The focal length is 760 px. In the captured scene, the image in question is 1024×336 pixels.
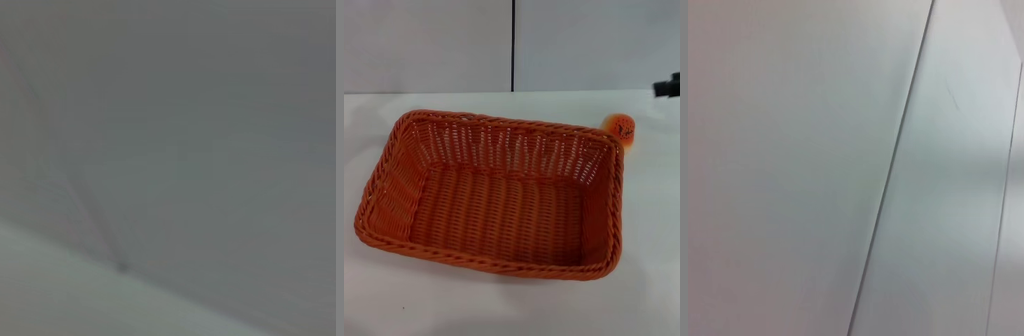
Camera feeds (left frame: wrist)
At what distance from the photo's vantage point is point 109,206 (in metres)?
0.352

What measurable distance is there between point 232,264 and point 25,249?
0.166 meters

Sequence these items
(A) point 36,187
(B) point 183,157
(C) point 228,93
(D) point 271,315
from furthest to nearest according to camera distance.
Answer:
(A) point 36,187 > (D) point 271,315 > (B) point 183,157 > (C) point 228,93

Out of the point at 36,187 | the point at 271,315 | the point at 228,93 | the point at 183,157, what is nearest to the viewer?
the point at 228,93

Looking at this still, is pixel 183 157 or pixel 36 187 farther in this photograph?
pixel 36 187

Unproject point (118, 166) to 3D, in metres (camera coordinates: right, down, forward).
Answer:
(-0.020, -0.001, 0.316)

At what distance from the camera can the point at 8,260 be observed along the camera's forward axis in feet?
1.441

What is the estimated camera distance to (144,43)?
0.243 m

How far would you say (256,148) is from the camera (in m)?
0.246

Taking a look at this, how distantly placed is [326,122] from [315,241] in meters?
0.062

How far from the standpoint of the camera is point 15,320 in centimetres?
40.3

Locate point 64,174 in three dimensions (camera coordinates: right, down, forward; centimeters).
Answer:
(-4.8, 0.3, 35.6)

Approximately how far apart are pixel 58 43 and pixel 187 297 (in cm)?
15.4

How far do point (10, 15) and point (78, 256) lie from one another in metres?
0.176

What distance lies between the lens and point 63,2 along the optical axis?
25.4 cm

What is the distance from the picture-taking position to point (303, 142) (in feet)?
0.752

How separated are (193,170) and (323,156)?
64 mm

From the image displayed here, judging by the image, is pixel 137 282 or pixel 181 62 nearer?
pixel 181 62

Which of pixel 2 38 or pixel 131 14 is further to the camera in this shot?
pixel 2 38

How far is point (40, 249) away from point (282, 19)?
27.5 centimetres

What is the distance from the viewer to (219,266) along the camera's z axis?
0.326 meters

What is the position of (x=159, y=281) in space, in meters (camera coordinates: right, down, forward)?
(-0.004, 0.057, 0.381)

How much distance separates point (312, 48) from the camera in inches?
7.81
